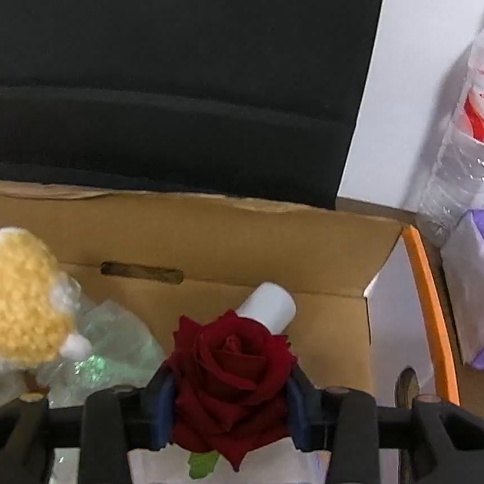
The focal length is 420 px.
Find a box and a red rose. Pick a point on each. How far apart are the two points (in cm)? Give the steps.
Box: pixel (369, 319), depth ≈ 26.4 cm
Red rose: pixel (231, 367), depth ≈ 12.8 cm
Offset across the image ≈ 9.1 cm
Depth offset = 26.4 - 12.8 = 13.6 cm
Straight-line distance = sqrt(offset across the image^2 + depth offset^2) = sqrt(9.1^2 + 13.6^2) = 16.4 cm
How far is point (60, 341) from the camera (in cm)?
14.9
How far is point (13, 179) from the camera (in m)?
0.28
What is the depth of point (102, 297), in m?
0.27
